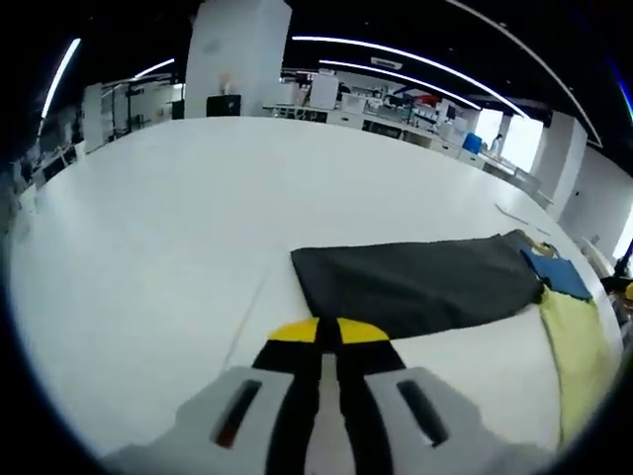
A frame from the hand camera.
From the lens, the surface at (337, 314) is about 0.13 metres away.
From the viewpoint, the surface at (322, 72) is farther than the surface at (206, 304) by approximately 1.64 metres.
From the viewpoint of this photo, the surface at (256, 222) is 0.21 metres away.
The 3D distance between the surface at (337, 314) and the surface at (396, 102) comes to 6.71 metres.
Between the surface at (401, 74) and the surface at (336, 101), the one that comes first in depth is the surface at (336, 101).
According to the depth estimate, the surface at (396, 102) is 5.13 metres from the camera.
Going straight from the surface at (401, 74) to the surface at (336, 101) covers 4.76 metres.
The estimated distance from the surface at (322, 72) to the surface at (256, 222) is 2.30 metres.
